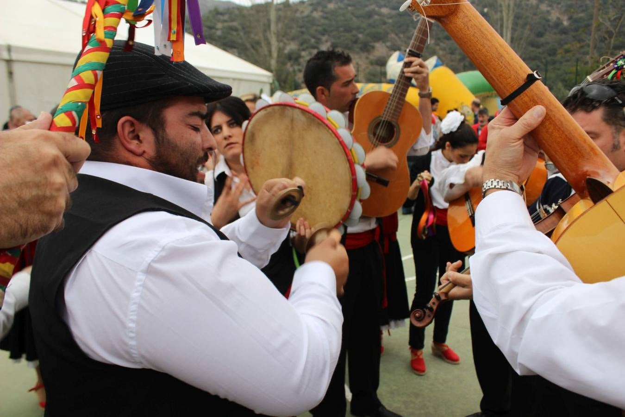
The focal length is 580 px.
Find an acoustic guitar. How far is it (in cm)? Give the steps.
Position in the image: (389, 132)
Edges: (378, 215), (421, 20)
Size in pixels = √((421 − 378)² + (215 − 20)²) = 200 px
Physical size ≈ 77.9 cm
Depth = focal length × physical size ÷ size in pixels = 580 × 77.9 ÷ 200 = 225.9 cm
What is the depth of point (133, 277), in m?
1.128
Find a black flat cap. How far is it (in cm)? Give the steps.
Position in the image: (153, 78)
Edges: (103, 74), (231, 88)
Size in pixels = √((231 − 103)² + (88 − 74)²) = 129 px
Physical size ≈ 28.6 cm
Depth = focal length × physical size ÷ size in pixels = 580 × 28.6 ÷ 129 = 128.6 cm
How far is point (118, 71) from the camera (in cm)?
128.1
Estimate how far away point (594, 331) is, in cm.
109.0
